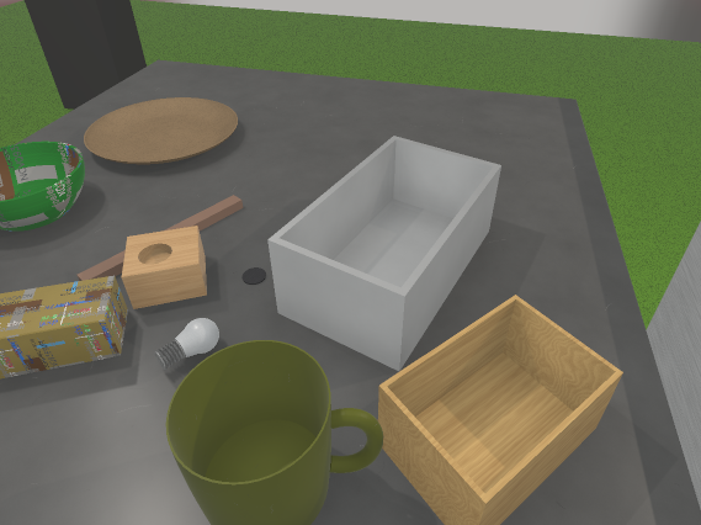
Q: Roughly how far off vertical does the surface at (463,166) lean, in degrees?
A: Approx. 0 deg
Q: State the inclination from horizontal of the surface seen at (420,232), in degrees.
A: Approx. 0 deg
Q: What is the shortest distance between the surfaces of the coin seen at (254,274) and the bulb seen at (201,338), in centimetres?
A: Approx. 6 cm
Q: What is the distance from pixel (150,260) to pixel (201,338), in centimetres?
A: Approx. 11 cm
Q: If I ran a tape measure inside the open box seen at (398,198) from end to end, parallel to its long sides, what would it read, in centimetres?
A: Approx. 20 cm
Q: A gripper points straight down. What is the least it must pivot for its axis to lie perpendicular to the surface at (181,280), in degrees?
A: Approx. 90 deg
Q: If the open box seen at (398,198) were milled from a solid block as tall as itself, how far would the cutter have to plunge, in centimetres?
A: Approx. 8 cm
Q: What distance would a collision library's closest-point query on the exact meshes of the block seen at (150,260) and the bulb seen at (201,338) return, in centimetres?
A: Approx. 5 cm
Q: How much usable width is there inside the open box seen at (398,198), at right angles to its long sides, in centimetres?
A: Approx. 11 cm
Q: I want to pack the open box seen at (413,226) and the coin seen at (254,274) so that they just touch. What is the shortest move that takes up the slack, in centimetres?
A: Approx. 4 cm
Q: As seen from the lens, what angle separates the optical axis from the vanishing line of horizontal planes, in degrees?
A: Approx. 41 deg
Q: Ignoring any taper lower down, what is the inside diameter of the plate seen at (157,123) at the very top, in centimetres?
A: Approx. 20 cm
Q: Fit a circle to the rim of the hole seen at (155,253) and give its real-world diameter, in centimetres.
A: Approx. 3 cm
